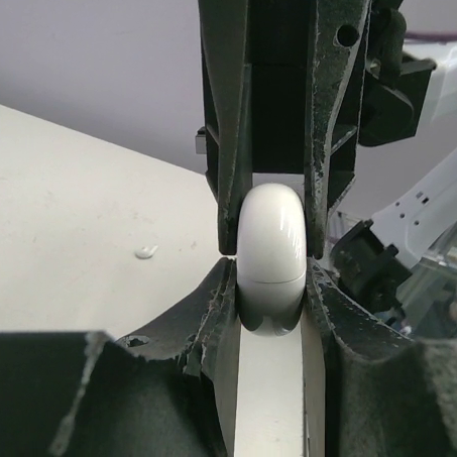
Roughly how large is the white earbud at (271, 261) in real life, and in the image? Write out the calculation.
Physical span ≈ 4.6 cm
Edges: (271, 184), (271, 333)
Apparent span = 333 − 184 = 149 px
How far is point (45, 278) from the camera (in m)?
0.43
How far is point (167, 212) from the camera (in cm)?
60.6
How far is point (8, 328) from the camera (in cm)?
37.3
